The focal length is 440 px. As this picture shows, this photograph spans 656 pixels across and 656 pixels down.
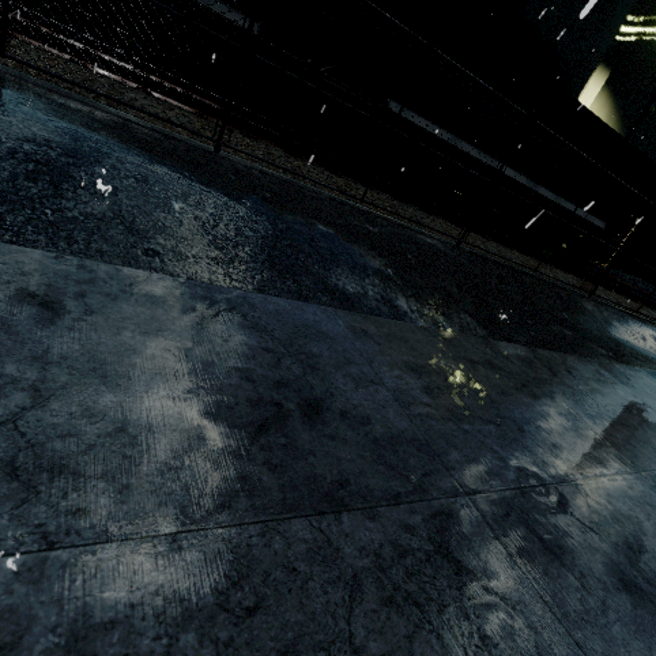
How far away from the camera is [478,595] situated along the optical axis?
41.7 inches

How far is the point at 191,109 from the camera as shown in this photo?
20.8 feet

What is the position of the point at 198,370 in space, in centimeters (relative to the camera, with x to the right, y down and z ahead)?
(-41, 14, 143)

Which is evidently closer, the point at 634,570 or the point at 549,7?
the point at 634,570

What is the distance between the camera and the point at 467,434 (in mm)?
1752

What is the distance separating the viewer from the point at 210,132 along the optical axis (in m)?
5.98

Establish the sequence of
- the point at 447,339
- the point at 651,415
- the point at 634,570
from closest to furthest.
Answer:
the point at 634,570
the point at 447,339
the point at 651,415

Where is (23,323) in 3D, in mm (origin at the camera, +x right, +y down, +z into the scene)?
(-865, -7, 1319)

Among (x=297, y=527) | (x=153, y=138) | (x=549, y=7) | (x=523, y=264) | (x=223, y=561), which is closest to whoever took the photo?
(x=223, y=561)

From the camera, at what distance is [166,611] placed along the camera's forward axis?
78cm

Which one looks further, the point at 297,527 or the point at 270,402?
the point at 270,402

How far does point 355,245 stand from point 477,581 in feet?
12.3

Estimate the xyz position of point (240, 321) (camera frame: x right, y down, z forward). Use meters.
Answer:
(-0.35, -0.02, 1.83)

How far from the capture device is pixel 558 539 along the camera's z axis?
4.53ft

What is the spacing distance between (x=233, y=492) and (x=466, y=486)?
81 centimetres

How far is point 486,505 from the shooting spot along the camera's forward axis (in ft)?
4.57

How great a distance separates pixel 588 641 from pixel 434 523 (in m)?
0.48

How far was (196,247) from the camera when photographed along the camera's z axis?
3.33m

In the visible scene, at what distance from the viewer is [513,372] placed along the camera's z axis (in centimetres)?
265

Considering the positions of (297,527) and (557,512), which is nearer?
(297,527)

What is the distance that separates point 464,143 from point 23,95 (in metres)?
10.9

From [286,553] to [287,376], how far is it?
723 mm

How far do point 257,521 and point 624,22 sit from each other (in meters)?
27.4
